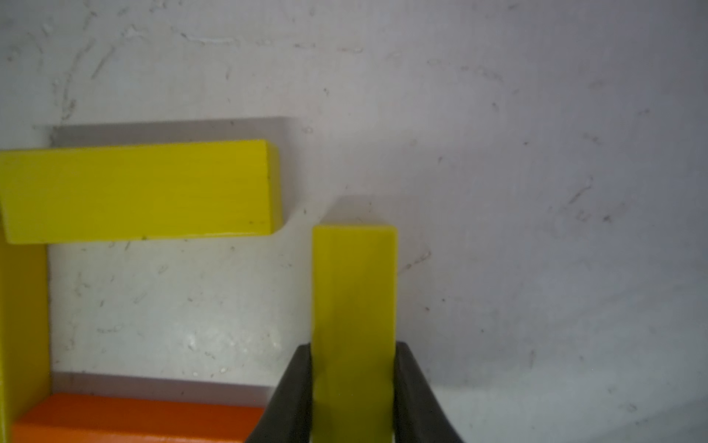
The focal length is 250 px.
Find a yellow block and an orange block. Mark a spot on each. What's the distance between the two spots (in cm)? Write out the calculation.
Yellow block: at (345, 407), depth ≈ 8.2 cm
Orange block: at (77, 419), depth ≈ 9.2 cm
Offset across the image ≈ 10.1 cm
Depth offset = 9.2 - 8.2 = 1.0 cm
Total distance = √(offset across the image² + depth offset²) = √(10.1² + 1.0²) = 10.1 cm
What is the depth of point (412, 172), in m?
0.094
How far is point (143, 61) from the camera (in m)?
0.090
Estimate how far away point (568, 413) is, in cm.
10.3
